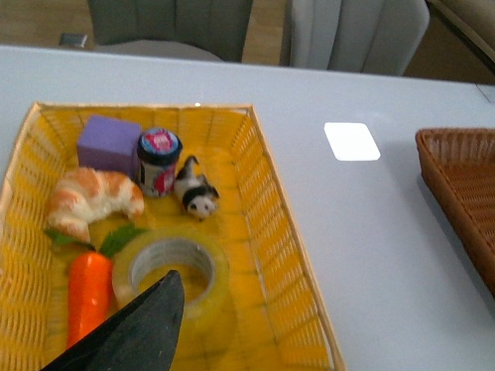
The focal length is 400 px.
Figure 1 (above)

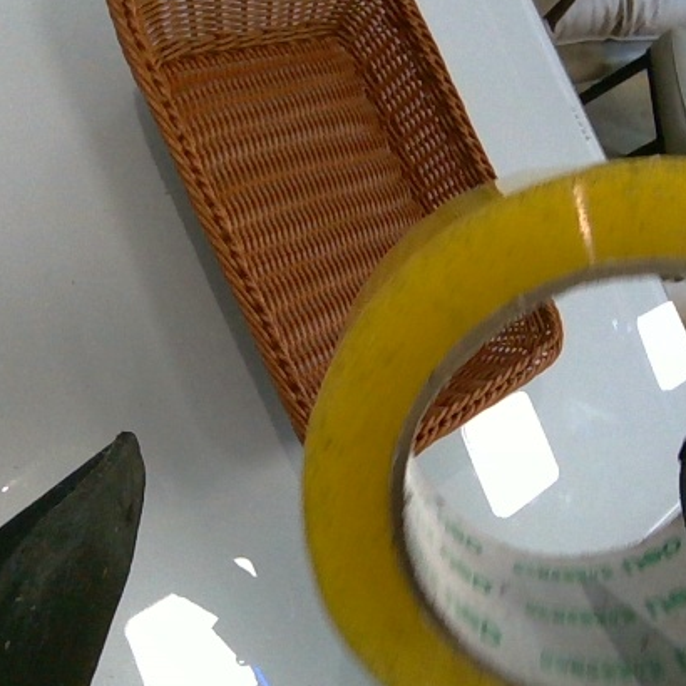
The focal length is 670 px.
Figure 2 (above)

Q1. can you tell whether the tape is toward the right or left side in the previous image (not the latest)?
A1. Left

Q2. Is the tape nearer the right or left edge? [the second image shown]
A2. Right

